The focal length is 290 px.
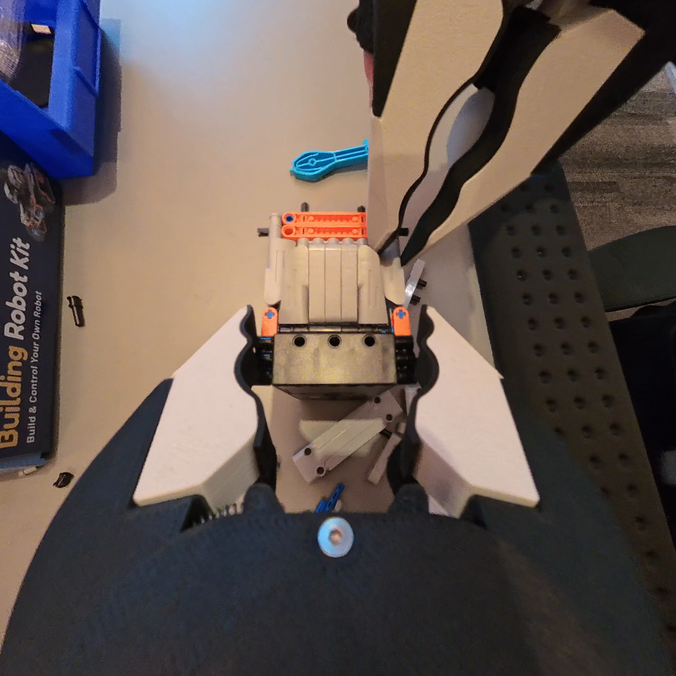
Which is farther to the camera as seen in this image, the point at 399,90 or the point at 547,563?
the point at 399,90

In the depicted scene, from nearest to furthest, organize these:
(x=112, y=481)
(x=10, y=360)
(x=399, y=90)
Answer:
(x=112, y=481)
(x=399, y=90)
(x=10, y=360)

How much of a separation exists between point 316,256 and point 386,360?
6.3 centimetres

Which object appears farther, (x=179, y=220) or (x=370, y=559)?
(x=179, y=220)

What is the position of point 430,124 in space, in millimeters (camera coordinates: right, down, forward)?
(32, -73, 98)

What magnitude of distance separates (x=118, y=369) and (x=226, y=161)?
8.15 inches

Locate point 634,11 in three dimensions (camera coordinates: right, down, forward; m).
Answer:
(0.081, -0.089, 0.078)

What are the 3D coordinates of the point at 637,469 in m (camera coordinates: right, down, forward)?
(0.222, 0.097, 0.214)

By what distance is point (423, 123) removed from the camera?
0.098 metres

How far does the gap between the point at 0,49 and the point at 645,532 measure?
0.618 m

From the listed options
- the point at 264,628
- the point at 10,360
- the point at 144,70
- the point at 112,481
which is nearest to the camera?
the point at 264,628

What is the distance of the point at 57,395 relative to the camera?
8.47 inches

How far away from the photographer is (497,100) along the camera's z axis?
10.3 cm

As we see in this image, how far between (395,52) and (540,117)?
53mm

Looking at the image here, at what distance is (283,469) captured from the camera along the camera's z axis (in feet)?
0.710

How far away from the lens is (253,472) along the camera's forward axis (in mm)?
72

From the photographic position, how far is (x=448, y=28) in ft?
0.263

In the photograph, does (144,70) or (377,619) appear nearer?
(377,619)

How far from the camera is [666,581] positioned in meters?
0.199

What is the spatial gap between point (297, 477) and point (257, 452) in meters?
0.164

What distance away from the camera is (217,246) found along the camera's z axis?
25.1 cm

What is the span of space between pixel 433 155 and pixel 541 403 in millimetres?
253

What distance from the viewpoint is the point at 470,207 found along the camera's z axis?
0.394ft
